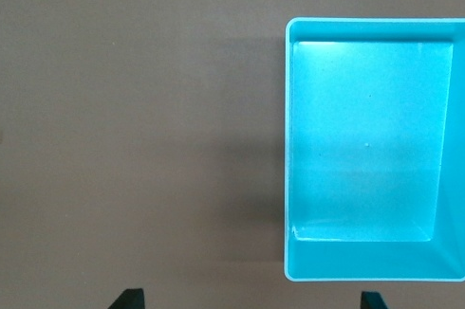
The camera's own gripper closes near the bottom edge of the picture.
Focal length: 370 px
In gripper coordinates, how is the blue box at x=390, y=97 offset from the fingertips in centimeters?

right: 16.8; up: 11.7; forward: 36.4

